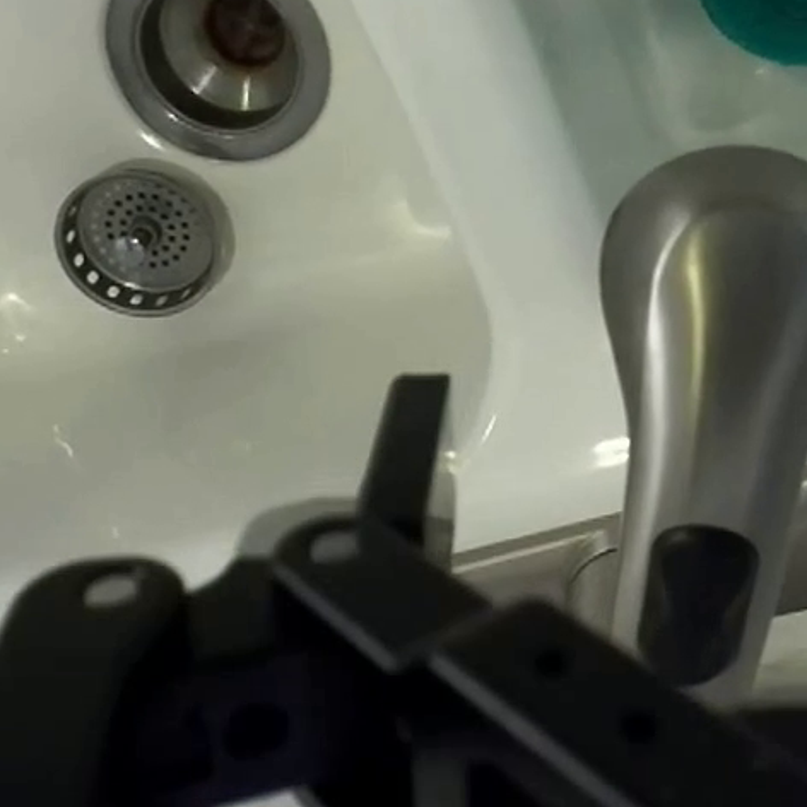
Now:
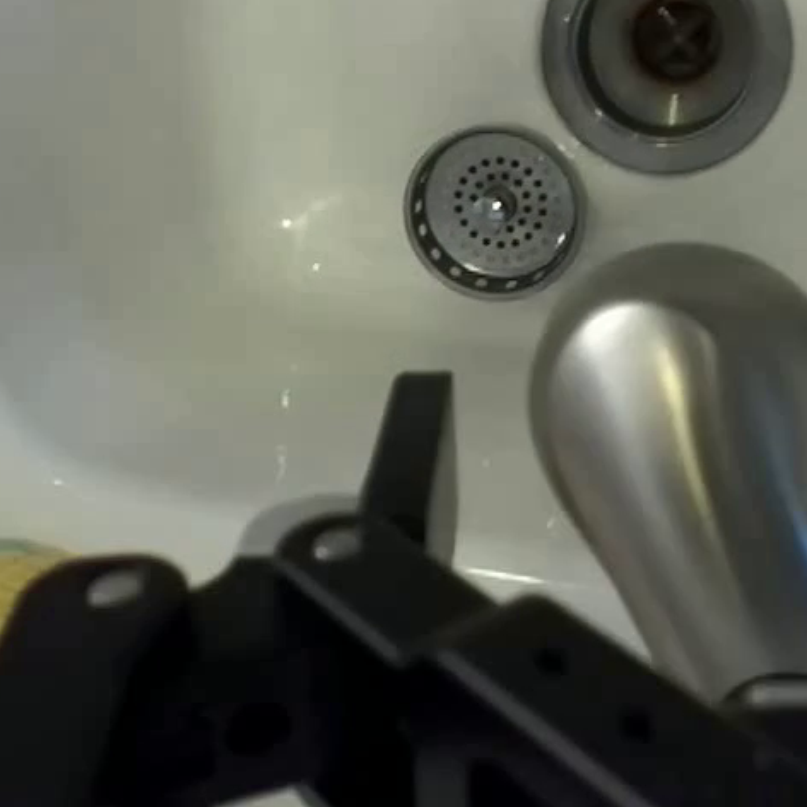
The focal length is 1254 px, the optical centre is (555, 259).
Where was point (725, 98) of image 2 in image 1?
[296, 70]
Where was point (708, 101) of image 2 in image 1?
[276, 82]
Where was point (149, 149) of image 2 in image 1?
out of view
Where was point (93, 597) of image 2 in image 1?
on the gripper
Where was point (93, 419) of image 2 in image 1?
out of view
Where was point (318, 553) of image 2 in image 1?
on the gripper
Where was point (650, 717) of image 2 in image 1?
on the gripper
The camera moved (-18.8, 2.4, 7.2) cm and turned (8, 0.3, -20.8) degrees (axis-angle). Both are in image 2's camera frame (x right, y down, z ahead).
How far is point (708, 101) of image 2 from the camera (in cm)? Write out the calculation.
In image 1: (276, 82)
Lens distortion: small
With the camera's turn undone = (276, 82) rotated by (-8, -0.3, 20.8) degrees = (322, 167)
Parallax in x = 322 - 708 = -386 px
Pixels from centre = 322 - 555 = -233 px
Depth = (focal length × move right - pixels from centre × move ahead) / parallax = (1254 × (-18.8) - (-233) × 7.2) / (-386) = (-23575.2 - (-1677.6)) / (-386) = -21897.6 / (-386) = 56.7 cm
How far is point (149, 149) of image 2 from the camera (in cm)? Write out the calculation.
In image 1: out of view, so can't triangulate
Depth ≈ 55.0 cm
